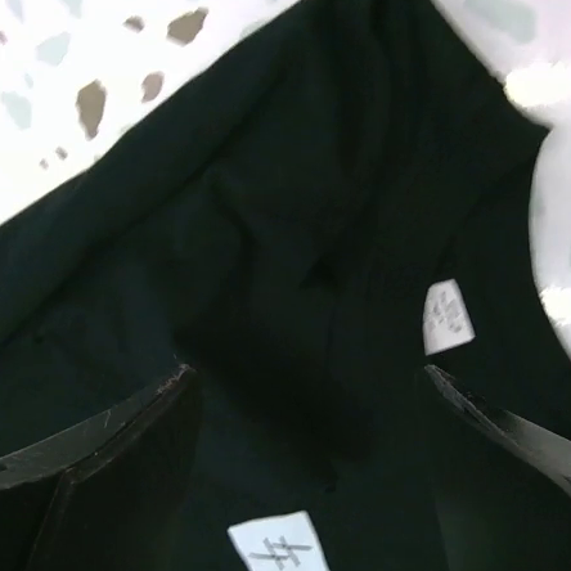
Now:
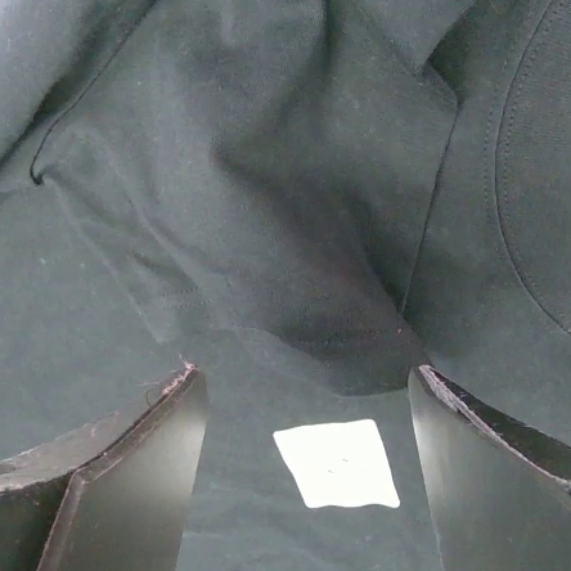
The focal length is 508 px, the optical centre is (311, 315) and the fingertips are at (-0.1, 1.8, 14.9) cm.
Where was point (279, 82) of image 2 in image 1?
[214, 283]
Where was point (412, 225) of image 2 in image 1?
[316, 369]
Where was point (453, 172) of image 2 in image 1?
[338, 333]
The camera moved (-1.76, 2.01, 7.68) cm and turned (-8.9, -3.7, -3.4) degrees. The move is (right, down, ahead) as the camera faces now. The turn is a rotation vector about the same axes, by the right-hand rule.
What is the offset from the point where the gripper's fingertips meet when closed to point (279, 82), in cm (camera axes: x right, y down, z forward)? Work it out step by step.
In image 1: (214, 283)
Lens distortion: small
With the camera's turn undone = (214, 283) rotated by (8.9, 3.7, 3.4) degrees = (250, 198)
Shift in y = 198 − 82 = 116 px
Pixels from centre = 198 − 315 = -117 px
Depth = (focal length × move down − pixels from centre × move ahead) ÷ shift = (508 × 2.01 − (-117) × 7.68) ÷ 116 = (1021.08 − (-898.56)) ÷ 116 = 1919.64 ÷ 116 = 16.5 cm
Right of the camera = (x − centre x) × depth ÷ focal length = (279 − 311) × 16.5 ÷ 508 = -1.0 cm
Down from the camera = (y − centre y) × depth ÷ focal length = (82 − 315) × 16.5 ÷ 508 = -7.6 cm
From the fingertips = (right, down, depth) − fingertips = (-1.0, -7.6, 16.5) − (-0.1, 1.8, 14.9) = (-0.9, -9.4, 1.6) cm
If I closed now, would that point be between the fingertips? no
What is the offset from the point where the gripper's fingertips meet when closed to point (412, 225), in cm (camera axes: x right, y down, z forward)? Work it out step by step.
In image 1: (316, 369)
Lens distortion: small
With the camera's turn undone = (316, 369) rotated by (8.9, 3.7, 3.4) degrees = (348, 291)
Shift in y = 291 − 225 = 66 px
Pixels from centre = 291 − 315 = -24 px
Depth = (focal length × move down − pixels from centre × move ahead) ÷ shift = (508 × 2.01 − (-24) × 7.68) ÷ 66 = (1021.08 − (-184.32)) ÷ 66 = 1205.4 ÷ 66 = 18.3 cm
Right of the camera = (x − centre x) × depth ÷ focal length = (412 − 311) × 18.3 ÷ 508 = 3.6 cm
Down from the camera = (y − centre y) × depth ÷ focal length = (225 − 315) × 18.3 ÷ 508 = -3.2 cm
From the fingertips = (right, down, depth) − fingertips = (3.6, -3.2, 18.3) − (-0.1, 1.8, 14.9) = (3.7, -5.0, 3.4) cm
If I closed now, would that point be between the fingertips? no
